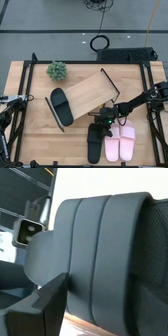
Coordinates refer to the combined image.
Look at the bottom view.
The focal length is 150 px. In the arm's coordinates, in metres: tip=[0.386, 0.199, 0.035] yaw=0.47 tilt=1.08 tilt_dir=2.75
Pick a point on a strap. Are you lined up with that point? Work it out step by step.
Strap: at (118, 256)
Spot straight below the gripper: (95, 278)
Offset right in the picture ≈ 0.029 m
Offset up in the picture ≈ 0.007 m
Picture right, in the arm's axes = (cos(yaw), sin(yaw)) = (cos(0.47), sin(0.47)) = (0.892, 0.453)
Picture up, in the arm's axes = (-sin(yaw), cos(yaw)) = (-0.453, 0.892)
Move = offset right * picture right + offset up * picture up = 0.029 * (0.892, 0.453) + 0.007 * (-0.453, 0.892) = (0.023, 0.019) m
Target = tip + move = (0.386, 0.199) + (0.023, 0.019) = (0.409, 0.218) m
Distance to move = sqrt(0.023^2 + 0.019^2) = 0.030 m
Lined up (within 0.02 m)? 0.030 >= 0.02, so no
